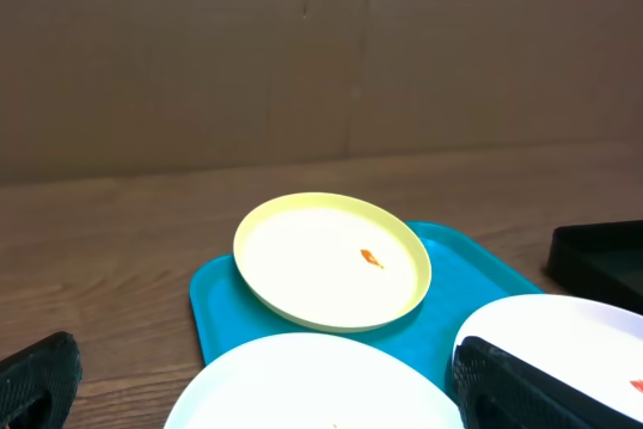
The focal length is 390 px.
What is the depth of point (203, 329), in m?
0.304
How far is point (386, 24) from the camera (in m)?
0.572
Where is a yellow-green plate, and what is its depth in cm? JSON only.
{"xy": [331, 258], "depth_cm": 38.9}
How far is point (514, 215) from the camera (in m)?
0.506
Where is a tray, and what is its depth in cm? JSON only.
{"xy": [222, 305], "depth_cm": 34.6}
